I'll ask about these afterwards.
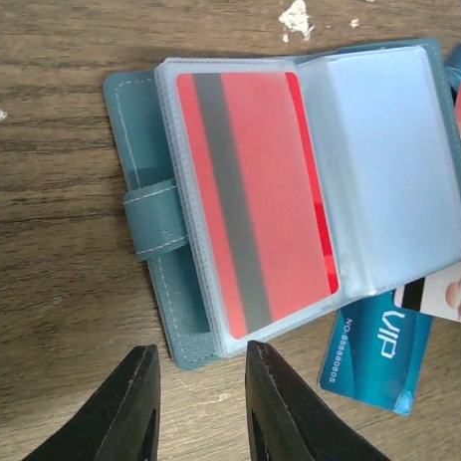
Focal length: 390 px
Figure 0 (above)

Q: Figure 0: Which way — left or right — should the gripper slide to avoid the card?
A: left
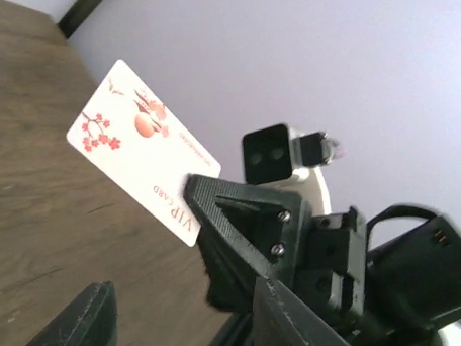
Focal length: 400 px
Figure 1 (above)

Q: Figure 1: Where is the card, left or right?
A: left
